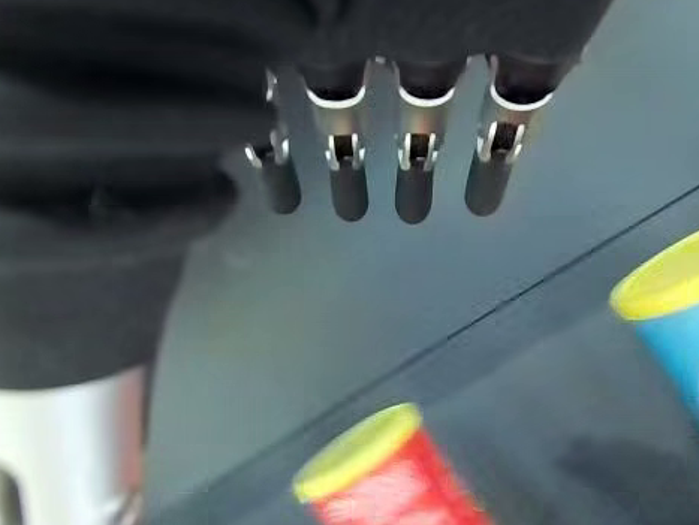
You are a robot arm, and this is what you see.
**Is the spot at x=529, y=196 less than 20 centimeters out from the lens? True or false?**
false

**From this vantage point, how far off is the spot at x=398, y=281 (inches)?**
14.1 inches, roughly.

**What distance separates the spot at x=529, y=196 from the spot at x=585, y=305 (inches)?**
Roughly 3.4 inches in a straight line.

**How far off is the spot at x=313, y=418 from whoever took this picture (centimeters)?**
It's 38.1 centimeters away.

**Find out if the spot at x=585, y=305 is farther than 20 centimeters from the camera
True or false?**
true

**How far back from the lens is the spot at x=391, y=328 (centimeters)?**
36.2 centimeters.

